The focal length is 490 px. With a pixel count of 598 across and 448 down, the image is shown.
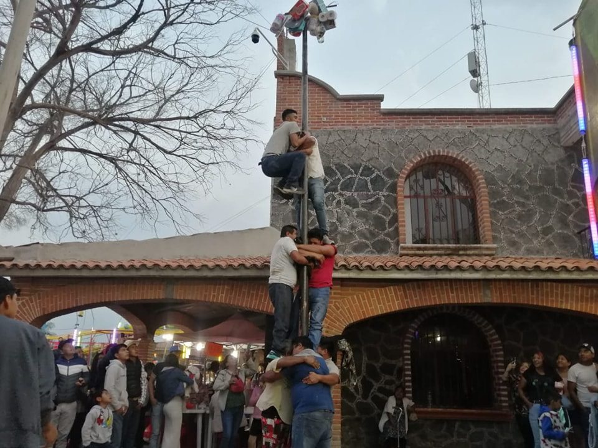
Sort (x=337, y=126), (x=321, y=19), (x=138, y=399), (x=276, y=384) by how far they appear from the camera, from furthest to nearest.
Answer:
(x=337, y=126)
(x=138, y=399)
(x=321, y=19)
(x=276, y=384)

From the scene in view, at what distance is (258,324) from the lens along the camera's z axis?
12.1 meters

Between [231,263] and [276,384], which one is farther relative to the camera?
[231,263]

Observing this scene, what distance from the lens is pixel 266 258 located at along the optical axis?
8.66m

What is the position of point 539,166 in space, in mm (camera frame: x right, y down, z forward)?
(5711, -1367, 11586)

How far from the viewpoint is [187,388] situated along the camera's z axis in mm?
9266

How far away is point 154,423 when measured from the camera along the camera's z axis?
25.3 ft

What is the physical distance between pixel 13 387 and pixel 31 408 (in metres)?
0.17

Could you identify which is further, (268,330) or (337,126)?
(337,126)

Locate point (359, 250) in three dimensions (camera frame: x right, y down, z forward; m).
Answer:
(1.38, 0.60, 11.12)

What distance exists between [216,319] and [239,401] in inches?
217

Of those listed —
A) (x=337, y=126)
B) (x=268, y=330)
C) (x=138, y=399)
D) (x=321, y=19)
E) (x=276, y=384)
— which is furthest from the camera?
(x=337, y=126)

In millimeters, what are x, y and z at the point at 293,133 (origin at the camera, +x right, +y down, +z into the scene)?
(-62, -1068, 5758)

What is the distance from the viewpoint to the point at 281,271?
5.02m

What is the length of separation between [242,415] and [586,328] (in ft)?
23.2

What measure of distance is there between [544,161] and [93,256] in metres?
10.5

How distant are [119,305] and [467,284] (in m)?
7.75

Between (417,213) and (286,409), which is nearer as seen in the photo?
(286,409)

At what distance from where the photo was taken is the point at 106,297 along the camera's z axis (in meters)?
8.75

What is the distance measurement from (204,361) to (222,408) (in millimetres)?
8154

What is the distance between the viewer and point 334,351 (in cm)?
800

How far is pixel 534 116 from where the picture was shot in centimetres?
1202

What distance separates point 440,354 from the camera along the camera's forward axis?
9.95 metres
